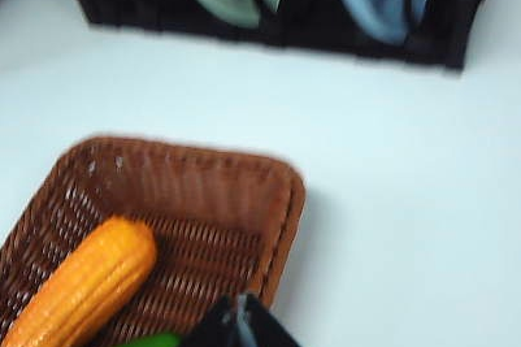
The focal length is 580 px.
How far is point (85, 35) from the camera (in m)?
0.670
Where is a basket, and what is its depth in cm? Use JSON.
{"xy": [222, 211], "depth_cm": 44.1}
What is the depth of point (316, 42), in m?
0.567
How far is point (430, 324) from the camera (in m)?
0.388
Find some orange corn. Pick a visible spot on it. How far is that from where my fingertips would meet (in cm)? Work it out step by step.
Where the fingertips would meet: pixel (242, 337), depth ≈ 12.3 cm
Orange corn: pixel (104, 270), depth ≈ 38.5 cm
Forward = object depth - fingertip depth = 38.5 - 12.3 = 26.2 cm
Right of the fingertips ≈ -8.9 cm
Down from the fingertips ≈ 1.9 cm
Total distance = √(forward² + right² + down²) = √(26.2² + (-8.9)² + 1.9²) = 27.7 cm
